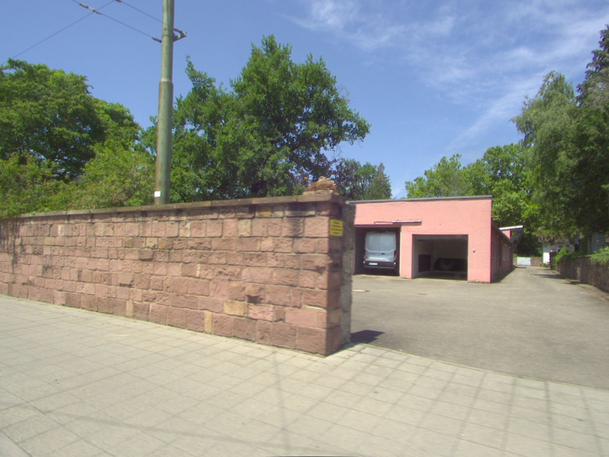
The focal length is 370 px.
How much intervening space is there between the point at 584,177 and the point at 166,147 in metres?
19.4

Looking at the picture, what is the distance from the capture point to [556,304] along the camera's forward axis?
11.0m

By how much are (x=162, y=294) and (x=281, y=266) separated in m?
2.51

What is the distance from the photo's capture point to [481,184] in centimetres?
7505

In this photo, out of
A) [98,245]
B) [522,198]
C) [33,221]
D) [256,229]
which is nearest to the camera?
[256,229]

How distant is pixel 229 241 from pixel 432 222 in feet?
51.1

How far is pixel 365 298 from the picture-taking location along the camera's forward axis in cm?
1110

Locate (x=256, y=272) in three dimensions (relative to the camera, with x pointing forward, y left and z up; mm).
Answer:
(5249, 667, -596)

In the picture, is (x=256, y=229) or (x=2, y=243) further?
(x=2, y=243)

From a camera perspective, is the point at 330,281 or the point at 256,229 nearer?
the point at 330,281

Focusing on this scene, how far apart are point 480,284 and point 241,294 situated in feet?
51.0

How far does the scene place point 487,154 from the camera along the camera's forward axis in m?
77.4

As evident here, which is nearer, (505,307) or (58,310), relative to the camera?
(58,310)

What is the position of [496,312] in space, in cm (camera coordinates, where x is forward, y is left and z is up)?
(894, -464, -196)

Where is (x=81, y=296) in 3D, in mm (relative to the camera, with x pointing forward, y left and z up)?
(7632, 4523, -1319)

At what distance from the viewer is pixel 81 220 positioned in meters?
7.80

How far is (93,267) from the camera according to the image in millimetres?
7469

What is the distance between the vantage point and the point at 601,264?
51.4ft

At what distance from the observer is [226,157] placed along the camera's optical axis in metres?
24.3

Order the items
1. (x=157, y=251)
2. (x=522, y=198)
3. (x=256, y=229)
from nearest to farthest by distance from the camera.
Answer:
(x=256, y=229) → (x=157, y=251) → (x=522, y=198)

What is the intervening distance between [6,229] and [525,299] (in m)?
15.6

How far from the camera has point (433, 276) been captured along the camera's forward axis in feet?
72.6

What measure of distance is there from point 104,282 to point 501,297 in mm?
12235
